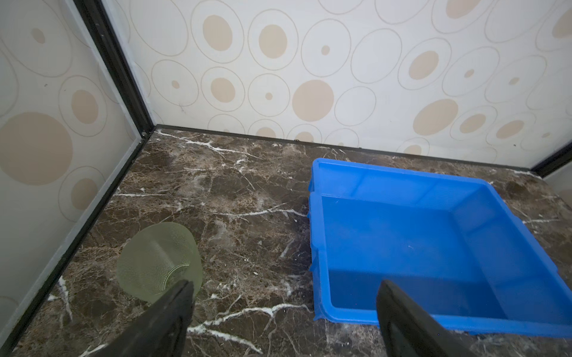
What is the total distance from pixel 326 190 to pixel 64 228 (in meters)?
0.498

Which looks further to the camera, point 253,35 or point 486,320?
point 253,35

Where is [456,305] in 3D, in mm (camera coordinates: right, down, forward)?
(293, 201, 338)

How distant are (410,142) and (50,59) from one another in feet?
2.631

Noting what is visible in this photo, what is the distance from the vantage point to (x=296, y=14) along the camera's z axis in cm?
38.1

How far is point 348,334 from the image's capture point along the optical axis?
11.86 inches

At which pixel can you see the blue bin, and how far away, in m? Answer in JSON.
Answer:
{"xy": [402, 182], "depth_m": 0.401}

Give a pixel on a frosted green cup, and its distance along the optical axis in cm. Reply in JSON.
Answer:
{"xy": [158, 259], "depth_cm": 22.2}

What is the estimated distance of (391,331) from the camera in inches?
3.24

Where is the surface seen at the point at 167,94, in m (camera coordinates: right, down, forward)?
(-0.285, -0.195, 0.494)

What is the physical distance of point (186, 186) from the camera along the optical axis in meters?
0.421

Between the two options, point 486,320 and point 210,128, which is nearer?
point 486,320

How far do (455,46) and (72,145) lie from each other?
77.1 cm

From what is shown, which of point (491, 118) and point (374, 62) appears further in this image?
point (491, 118)

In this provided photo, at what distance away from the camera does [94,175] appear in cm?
41.6

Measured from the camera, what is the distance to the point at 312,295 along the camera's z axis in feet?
1.070

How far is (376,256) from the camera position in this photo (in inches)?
14.71

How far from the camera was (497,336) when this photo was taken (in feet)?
1.064

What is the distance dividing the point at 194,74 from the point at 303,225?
0.400m
